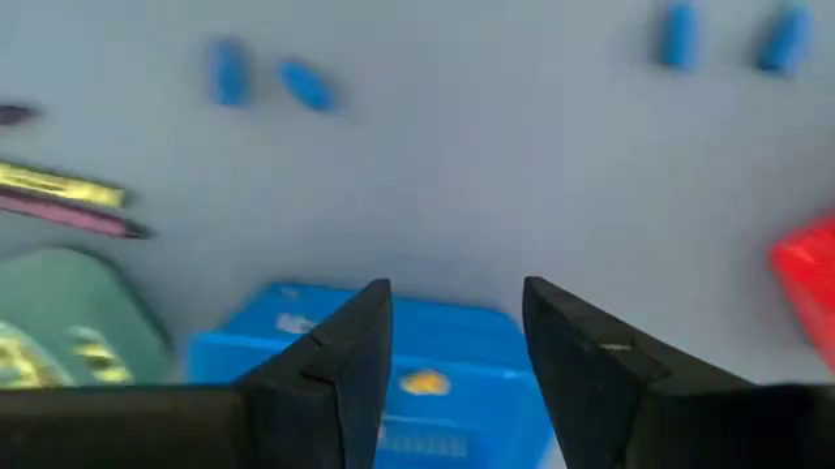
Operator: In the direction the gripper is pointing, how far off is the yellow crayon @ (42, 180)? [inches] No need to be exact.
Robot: About 3 inches.
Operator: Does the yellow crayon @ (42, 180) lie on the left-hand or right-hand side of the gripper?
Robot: Left for the yellow crayon @ (42, 180).
